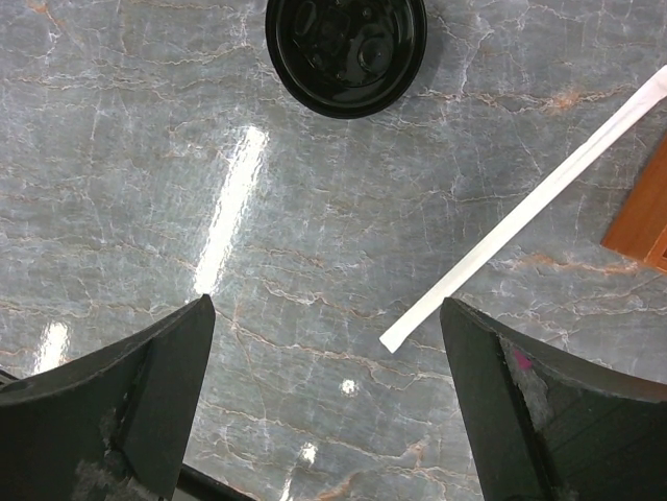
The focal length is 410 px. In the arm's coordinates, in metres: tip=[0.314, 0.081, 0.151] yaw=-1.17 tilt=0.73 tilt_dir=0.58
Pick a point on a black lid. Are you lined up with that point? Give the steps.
Black lid: at (346, 56)
Spot straight below the gripper: (358, 251)
Offset right in the image ≈ -0.006 m
Offset up in the image ≈ 0.122 m
Image right, in the arm's axes = (cos(yaw), sin(yaw)) = (cos(-1.17), sin(-1.17)) = (0.390, -0.921)
Image up, in the arm's axes = (-sin(yaw), cos(yaw)) = (0.921, 0.390)
Move = offset right · image right + offset up · image up = -0.006 · (0.390, -0.921) + 0.122 · (0.921, 0.390) = (0.110, 0.053) m
Goal = tip + move = (0.314, 0.081) + (0.110, 0.053) = (0.424, 0.134) m
Distance to move = √(0.110² + 0.053²) = 0.122 m
Lined up (within 0.02 m)? 0.122 ≥ 0.02, so no
